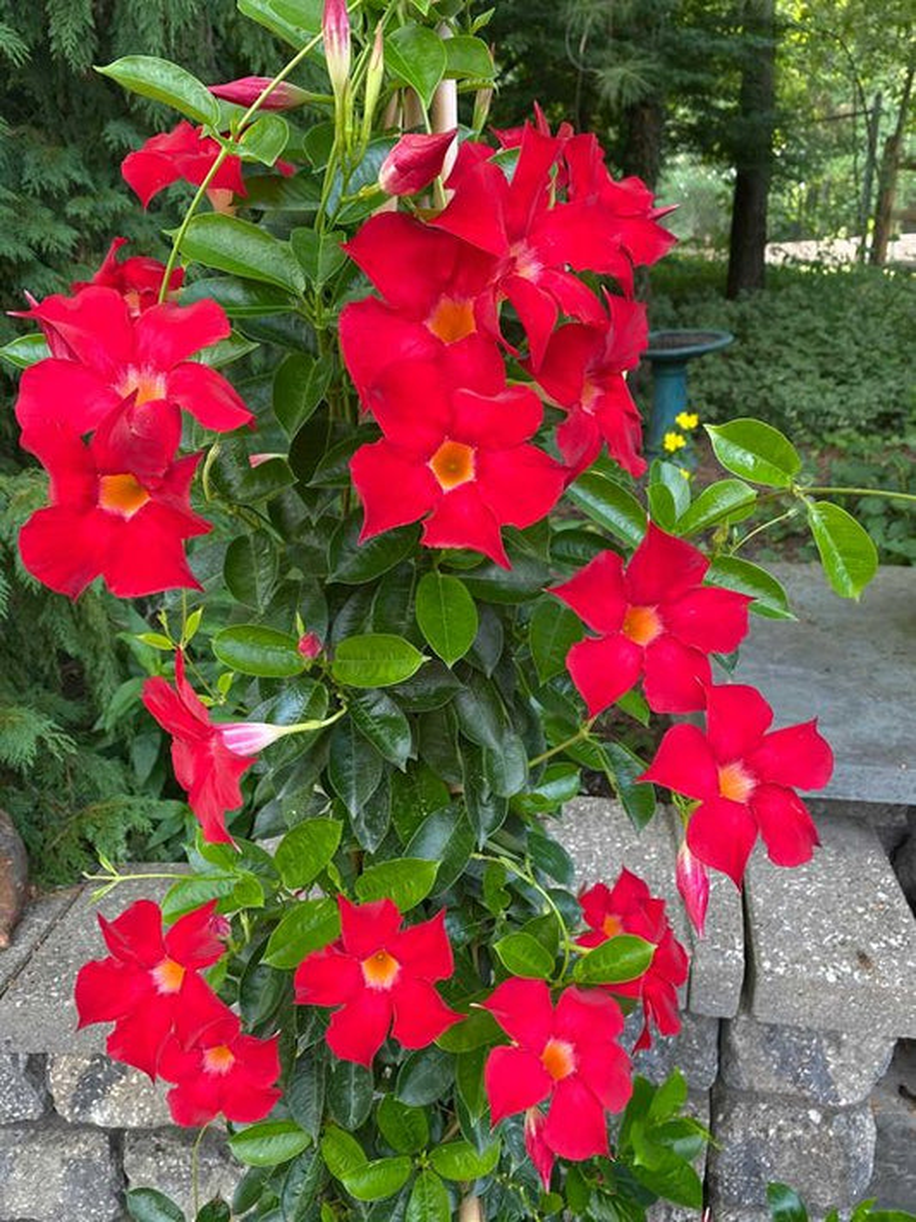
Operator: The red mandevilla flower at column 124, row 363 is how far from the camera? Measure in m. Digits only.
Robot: 0.760
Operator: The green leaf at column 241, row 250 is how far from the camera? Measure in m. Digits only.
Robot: 0.820
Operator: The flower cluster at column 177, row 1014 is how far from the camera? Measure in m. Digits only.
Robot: 0.944
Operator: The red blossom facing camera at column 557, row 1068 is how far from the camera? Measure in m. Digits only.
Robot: 0.911
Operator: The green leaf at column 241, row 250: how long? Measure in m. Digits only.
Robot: 0.061
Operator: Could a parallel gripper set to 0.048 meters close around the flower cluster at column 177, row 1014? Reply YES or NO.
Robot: NO
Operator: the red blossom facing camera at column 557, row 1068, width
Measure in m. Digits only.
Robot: 0.076
